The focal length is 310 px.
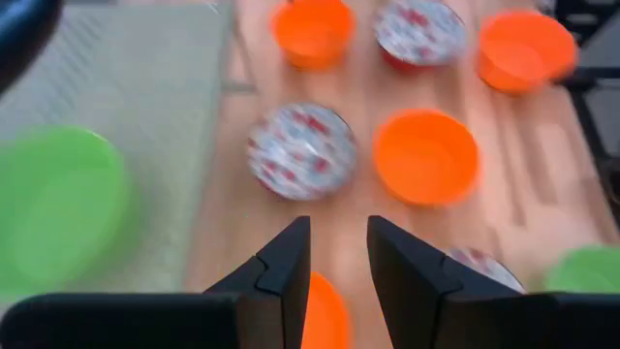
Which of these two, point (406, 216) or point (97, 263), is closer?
point (97, 263)

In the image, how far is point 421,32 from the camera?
46.0 centimetres

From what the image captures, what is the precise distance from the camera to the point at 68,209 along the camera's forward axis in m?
0.248

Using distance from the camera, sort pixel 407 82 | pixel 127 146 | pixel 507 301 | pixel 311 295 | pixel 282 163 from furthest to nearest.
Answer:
pixel 407 82 > pixel 282 163 > pixel 311 295 > pixel 127 146 > pixel 507 301

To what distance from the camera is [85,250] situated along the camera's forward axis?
0.768 ft

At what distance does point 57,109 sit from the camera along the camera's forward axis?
0.942 ft

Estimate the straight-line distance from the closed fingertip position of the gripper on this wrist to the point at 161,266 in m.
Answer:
0.175

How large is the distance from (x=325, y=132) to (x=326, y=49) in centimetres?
15.6

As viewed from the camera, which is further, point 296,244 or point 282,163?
point 282,163

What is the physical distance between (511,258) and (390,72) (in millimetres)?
288

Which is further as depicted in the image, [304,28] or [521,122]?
[304,28]

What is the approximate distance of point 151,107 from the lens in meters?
0.283

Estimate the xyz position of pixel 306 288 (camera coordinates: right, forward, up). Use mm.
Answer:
(-2, 94, -33)

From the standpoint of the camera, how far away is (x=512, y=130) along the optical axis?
1.350ft

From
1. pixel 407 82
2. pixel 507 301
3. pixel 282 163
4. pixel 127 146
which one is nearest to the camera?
pixel 507 301

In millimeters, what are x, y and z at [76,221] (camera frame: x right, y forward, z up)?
(-185, 244, -34)

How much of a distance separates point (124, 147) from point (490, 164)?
0.407m

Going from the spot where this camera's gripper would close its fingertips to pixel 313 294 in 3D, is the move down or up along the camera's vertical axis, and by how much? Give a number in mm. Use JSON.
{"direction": "down", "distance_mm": 107}

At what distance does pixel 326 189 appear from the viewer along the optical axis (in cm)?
36.5

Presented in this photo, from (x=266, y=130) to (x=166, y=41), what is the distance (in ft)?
0.452

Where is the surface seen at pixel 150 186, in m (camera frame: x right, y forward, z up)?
(-0.131, 0.253, -0.007)

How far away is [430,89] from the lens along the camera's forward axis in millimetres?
443

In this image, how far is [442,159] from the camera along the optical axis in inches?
15.42

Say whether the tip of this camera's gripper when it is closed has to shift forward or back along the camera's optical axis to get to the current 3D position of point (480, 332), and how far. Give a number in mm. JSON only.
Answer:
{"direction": "back", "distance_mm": 62}

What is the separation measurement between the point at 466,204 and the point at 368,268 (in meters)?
0.143

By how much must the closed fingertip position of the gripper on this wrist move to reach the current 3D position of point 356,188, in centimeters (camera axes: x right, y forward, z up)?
(4.6, 28.1, 0.6)

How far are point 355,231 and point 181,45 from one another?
0.272 metres
